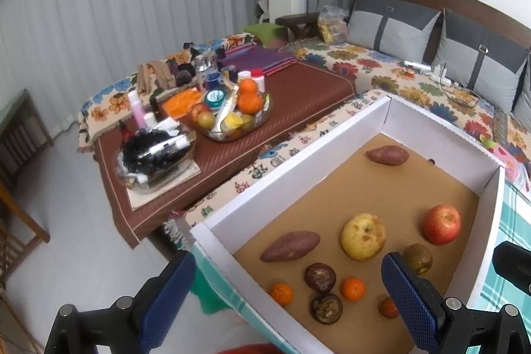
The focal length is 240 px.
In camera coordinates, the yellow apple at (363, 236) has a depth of 304 mm.
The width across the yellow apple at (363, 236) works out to 69 mm.
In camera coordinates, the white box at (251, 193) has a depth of 294 mm.
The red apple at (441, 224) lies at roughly 312 mm from the camera.
